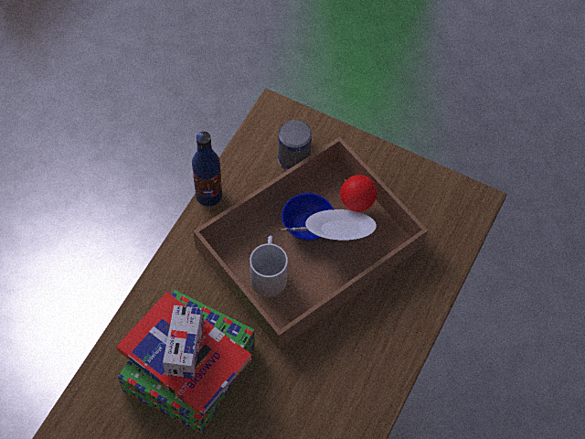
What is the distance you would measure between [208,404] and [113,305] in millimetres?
1191

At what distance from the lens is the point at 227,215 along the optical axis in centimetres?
225.9

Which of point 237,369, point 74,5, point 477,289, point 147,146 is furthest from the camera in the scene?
point 74,5

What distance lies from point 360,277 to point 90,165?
4.785ft

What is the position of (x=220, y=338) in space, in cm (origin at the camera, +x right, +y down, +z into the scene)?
(-14.2, 23.5, 207.4)

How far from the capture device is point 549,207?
3.332m

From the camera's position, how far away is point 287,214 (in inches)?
91.01

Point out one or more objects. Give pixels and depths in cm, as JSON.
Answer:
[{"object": "plate", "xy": [340, 224], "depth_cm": 225.7}, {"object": "bowl", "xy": [302, 212], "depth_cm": 233.3}]

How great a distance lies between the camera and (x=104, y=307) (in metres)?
3.131

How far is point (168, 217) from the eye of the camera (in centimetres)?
328.7

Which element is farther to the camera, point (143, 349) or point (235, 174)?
point (235, 174)

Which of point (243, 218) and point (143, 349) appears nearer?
point (143, 349)

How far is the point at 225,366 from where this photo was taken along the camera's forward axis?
6.714 ft

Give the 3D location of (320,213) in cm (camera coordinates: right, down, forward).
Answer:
(6.0, -1.3, 228.2)

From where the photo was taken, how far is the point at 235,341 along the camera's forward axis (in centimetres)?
210.0

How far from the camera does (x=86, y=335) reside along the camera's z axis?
308.7cm

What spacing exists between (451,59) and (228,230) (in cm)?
157.7

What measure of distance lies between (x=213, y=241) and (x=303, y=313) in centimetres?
25.8
